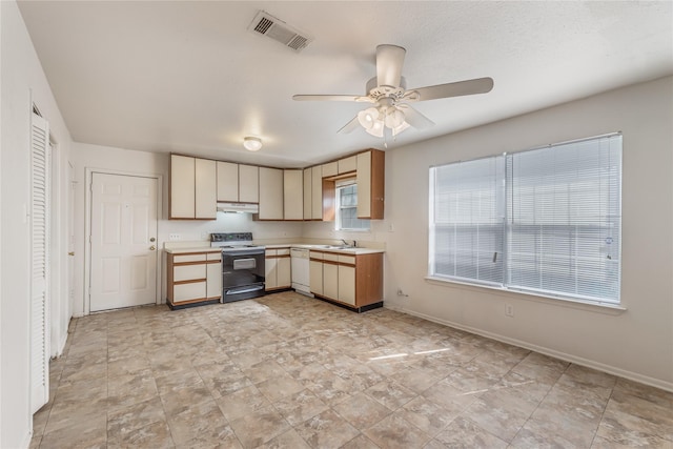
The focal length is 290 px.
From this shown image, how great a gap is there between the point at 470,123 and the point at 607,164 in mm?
1306

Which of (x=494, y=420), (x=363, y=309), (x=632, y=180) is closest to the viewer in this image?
(x=494, y=420)

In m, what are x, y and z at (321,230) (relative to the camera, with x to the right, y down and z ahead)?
(-0.32, 0.13, 5.99)

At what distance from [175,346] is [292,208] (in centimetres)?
334

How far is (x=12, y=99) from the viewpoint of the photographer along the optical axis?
1.49 m

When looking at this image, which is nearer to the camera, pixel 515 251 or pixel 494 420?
pixel 494 420

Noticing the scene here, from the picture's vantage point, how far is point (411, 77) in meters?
2.27

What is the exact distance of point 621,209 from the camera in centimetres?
248

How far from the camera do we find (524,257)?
310cm

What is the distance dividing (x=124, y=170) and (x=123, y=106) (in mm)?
2040

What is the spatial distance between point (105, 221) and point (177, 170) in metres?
1.26

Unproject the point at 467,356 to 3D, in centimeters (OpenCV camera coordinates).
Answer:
(129, 131, 284)

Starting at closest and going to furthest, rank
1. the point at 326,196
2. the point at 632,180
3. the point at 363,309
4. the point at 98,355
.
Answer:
the point at 632,180, the point at 98,355, the point at 363,309, the point at 326,196

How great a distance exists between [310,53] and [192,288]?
3983 mm

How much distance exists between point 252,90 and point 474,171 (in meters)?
2.66

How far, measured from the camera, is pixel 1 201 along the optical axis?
134 centimetres

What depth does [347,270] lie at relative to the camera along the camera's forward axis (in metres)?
4.38

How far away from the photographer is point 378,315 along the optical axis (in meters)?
4.12

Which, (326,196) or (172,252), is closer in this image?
(172,252)

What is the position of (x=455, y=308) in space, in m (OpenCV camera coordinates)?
(1.51, 1.06, 3.64)

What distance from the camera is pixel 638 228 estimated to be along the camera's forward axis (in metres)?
2.41

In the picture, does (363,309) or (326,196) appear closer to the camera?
(363,309)

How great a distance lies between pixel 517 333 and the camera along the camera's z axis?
3.10 meters
